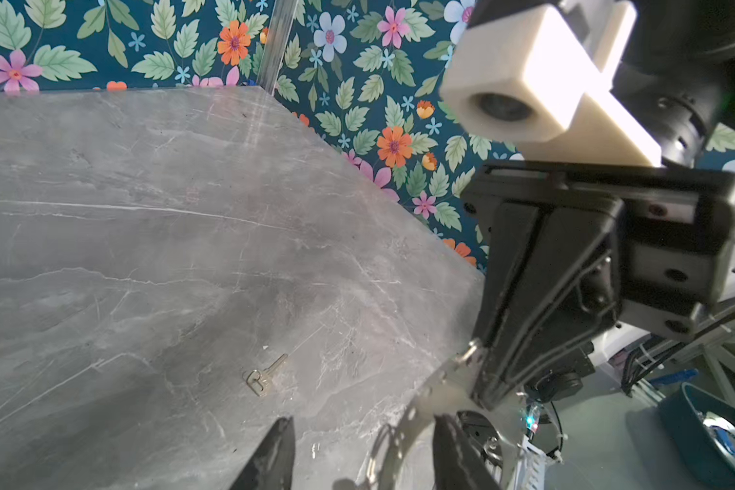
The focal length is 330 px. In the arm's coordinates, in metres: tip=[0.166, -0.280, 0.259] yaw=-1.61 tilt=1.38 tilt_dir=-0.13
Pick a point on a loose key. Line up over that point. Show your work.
Loose key: pixel (265, 375)
Going straight down, the gripper lands: below the image
Error right in the image ≈ 0.000 m
Error up in the image ≈ 0.150 m
Image right, in the arm's axes = (cos(yaw), sin(yaw)) = (cos(-1.61), sin(-1.61)) = (-0.039, -0.999)
Image up, in the arm's axes = (-sin(yaw), cos(yaw)) = (0.999, -0.039)
Move = error right × image right + error up × image up = 0.000 × (-0.039, -0.999) + 0.150 × (0.999, -0.039) = (0.150, -0.006) m
Goal = tip + move = (0.166, -0.280) + (0.150, -0.006) = (0.316, -0.286) m
Length of the move = √(0.150² + (-0.006)²) = 0.150 m
Lined up before the move (within 0.02 m)? 0.150 ≥ 0.02, so no
